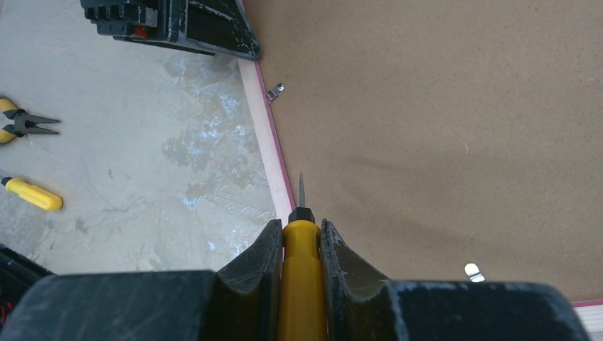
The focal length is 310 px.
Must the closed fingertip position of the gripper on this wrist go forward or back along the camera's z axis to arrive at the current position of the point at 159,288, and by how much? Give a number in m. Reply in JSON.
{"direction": "back", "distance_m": 0.115}

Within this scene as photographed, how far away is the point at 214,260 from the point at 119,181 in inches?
5.67

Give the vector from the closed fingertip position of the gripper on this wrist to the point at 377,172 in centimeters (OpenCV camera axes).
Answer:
(5.1, -2.7, 7.1)

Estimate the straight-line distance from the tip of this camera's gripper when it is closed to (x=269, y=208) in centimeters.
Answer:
11.9

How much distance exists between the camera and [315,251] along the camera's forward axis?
12.0 centimetres

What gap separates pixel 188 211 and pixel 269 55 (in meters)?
0.16

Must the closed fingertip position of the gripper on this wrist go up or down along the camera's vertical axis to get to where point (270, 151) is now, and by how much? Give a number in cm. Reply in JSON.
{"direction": "up", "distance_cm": 4.4}

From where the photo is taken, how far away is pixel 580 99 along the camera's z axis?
177 millimetres

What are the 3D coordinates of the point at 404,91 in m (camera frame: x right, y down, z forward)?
(0.067, -0.057, 0.212)

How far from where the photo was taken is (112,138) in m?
0.33

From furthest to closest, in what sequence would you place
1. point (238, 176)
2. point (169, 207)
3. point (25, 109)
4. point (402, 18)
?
point (25, 109), point (169, 207), point (238, 176), point (402, 18)

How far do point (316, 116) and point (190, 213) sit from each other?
155 mm

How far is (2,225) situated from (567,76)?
2.030 ft

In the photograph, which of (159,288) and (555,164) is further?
(555,164)

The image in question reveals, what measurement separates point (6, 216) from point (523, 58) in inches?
23.12

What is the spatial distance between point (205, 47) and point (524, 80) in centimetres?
20.1

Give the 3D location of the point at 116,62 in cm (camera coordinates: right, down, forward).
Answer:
(-20.5, -12.2, 33.0)

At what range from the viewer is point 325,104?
23.2 centimetres

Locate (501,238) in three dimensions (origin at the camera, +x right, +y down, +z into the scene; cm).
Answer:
(12.2, 4.0, 19.1)

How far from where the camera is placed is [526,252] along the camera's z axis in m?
0.19

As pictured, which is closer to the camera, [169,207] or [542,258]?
[542,258]

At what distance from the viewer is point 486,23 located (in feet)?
0.64

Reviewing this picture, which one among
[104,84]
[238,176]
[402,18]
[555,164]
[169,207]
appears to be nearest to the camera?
[555,164]

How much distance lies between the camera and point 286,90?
24.4 cm

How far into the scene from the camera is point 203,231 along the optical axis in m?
0.29

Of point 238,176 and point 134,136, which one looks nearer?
point 238,176

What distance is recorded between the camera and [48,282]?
34mm
